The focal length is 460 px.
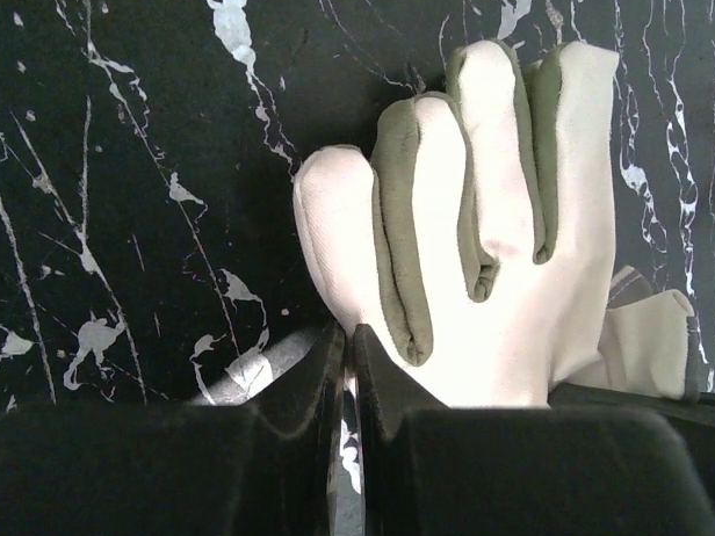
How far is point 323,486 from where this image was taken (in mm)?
65

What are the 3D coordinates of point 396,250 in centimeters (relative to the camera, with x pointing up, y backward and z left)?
(0.6, -14.9, -1.3)

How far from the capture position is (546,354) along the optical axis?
0.21m

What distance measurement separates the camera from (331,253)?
0.437 ft

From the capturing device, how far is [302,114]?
0.487 feet

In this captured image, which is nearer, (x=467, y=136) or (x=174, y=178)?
(x=174, y=178)

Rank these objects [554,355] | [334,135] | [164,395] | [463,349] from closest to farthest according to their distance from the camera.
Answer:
[164,395] < [334,135] < [463,349] < [554,355]

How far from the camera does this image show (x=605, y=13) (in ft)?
0.76

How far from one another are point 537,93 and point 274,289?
0.12m

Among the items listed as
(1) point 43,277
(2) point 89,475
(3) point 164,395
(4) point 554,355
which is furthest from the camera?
(4) point 554,355

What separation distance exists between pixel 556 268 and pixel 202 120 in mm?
152

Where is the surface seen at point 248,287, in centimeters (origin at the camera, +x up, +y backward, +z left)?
(-0.6, -14.5, 3.5)

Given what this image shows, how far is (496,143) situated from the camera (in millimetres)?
166

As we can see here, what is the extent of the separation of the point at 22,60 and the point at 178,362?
8.7 centimetres

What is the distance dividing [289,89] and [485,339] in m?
0.12

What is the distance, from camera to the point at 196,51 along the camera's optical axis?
0.421 feet

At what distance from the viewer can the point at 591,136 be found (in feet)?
0.60

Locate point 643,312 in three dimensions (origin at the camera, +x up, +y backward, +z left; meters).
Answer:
(-0.019, -0.190, -0.120)

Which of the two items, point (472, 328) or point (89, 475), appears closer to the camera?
point (89, 475)

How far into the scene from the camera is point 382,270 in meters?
0.15

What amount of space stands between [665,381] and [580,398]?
34 mm

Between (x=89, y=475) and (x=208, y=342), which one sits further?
(x=208, y=342)
